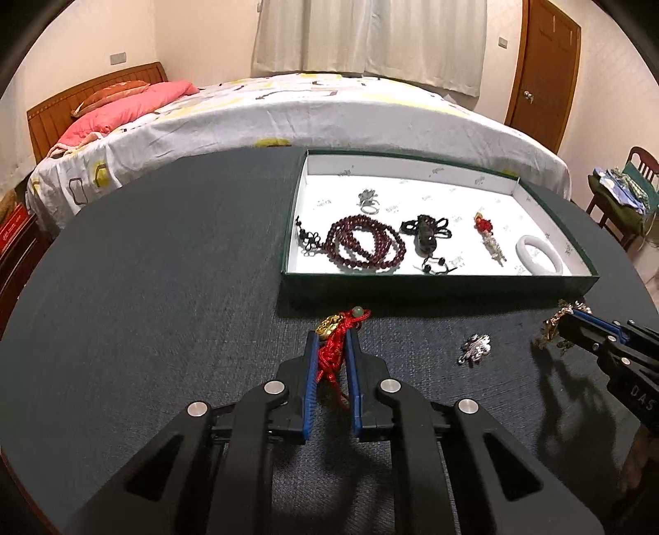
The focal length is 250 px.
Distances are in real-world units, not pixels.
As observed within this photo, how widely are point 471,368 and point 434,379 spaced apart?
0.030 metres

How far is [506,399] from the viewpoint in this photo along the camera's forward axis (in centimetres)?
12.3

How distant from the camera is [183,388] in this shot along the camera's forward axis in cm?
12.5

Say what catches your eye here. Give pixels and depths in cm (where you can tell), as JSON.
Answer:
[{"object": "green box", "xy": [432, 284], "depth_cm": 15.2}, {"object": "red tasselled charm", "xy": [485, 231], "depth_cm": 23.1}, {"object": "small silver brooch", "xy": [475, 347], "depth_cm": 14.3}, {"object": "black cord pendant", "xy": [426, 236]}, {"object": "dark red bead bracelet", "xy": [365, 246]}, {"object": "silver ring", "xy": [368, 200]}]

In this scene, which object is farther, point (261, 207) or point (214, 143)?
point (214, 143)

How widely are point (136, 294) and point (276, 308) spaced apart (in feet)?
0.435

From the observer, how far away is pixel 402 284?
0.150 meters

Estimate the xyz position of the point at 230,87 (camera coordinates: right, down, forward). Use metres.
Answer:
(-0.549, -1.007, 0.987)

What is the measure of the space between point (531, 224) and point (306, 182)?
0.311 metres

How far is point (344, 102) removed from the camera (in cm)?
42.8

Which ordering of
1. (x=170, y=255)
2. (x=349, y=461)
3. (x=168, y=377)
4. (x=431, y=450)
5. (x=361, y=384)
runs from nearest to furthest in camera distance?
(x=431, y=450)
(x=361, y=384)
(x=349, y=461)
(x=168, y=377)
(x=170, y=255)

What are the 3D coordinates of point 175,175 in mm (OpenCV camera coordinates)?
(-275, -175, 354)

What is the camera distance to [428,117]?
0.428 m

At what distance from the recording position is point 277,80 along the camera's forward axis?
0.945m

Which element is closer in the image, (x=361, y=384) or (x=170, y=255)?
(x=361, y=384)

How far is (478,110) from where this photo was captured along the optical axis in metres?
1.459

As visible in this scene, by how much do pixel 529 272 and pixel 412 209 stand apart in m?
0.146

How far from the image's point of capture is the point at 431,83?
4.271 feet
